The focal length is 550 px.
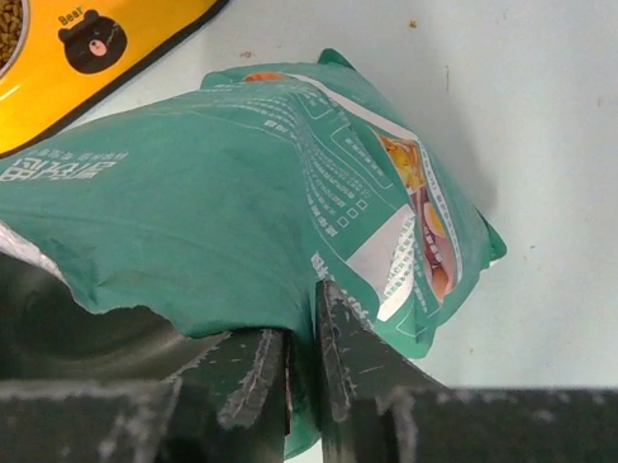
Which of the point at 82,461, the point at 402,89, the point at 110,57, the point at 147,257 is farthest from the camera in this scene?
the point at 402,89

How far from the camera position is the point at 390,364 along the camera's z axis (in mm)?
88

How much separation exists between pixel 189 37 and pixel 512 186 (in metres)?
0.312

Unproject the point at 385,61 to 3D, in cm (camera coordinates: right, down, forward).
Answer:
(6.8, -15.2, 48.5)

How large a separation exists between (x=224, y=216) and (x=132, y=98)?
374mm

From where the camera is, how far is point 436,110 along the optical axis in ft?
1.576

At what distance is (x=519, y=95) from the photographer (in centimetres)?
48.6

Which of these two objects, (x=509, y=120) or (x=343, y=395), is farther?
(x=509, y=120)

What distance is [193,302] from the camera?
0.379 ft

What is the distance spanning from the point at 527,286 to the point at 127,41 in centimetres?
39.5

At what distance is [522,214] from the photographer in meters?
0.471

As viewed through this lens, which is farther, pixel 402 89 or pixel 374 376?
pixel 402 89

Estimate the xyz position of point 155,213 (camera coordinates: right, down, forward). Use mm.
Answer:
(-39, -5, 138)

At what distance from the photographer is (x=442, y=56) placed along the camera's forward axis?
1.599 feet

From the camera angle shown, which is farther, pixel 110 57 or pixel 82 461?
pixel 110 57

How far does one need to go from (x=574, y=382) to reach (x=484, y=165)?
0.198 meters

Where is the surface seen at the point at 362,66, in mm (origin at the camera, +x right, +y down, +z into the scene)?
(48, -147, 483)

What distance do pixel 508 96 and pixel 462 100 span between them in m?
0.042

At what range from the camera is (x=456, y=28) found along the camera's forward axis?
1.613 feet

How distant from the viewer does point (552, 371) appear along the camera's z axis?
0.455 m

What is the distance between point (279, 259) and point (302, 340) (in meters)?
0.040

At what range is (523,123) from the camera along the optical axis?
0.482 meters

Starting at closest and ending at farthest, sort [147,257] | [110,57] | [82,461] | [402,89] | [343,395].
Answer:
1. [82,461]
2. [343,395]
3. [147,257]
4. [110,57]
5. [402,89]
